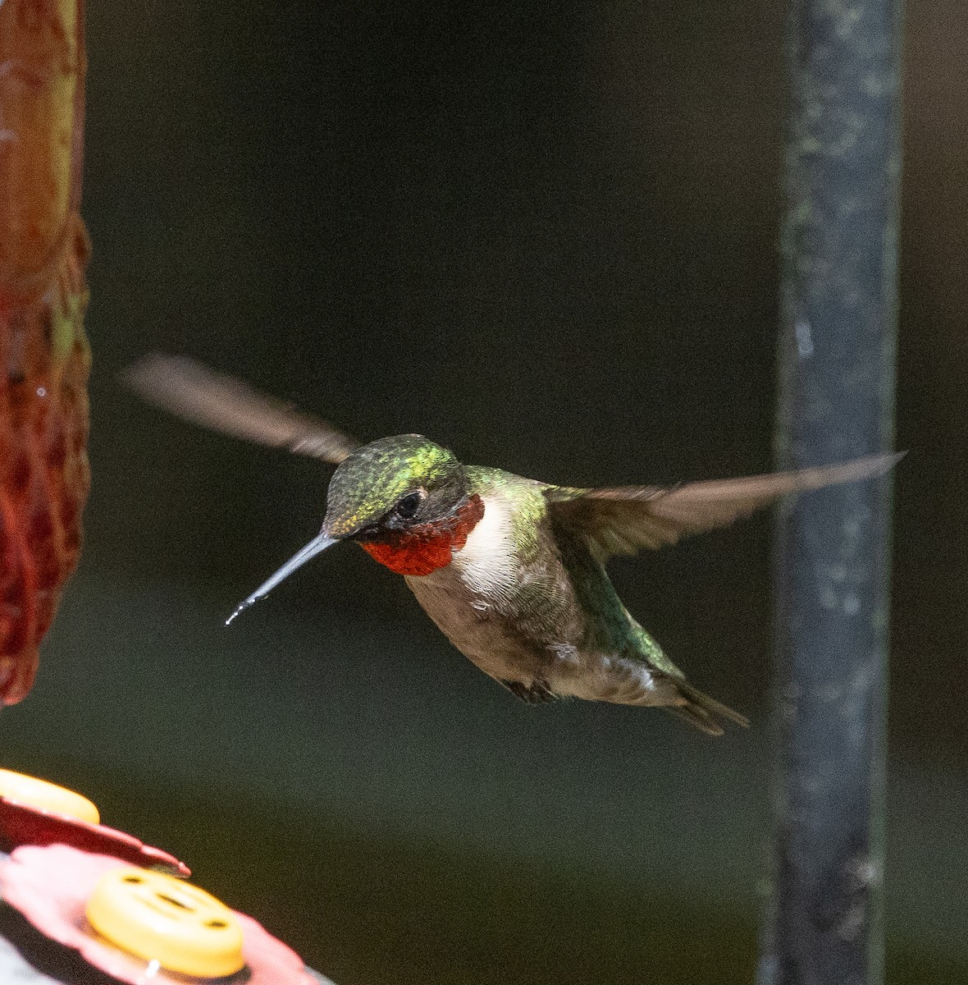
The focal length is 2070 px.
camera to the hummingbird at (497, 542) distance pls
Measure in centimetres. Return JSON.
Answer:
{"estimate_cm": 27}
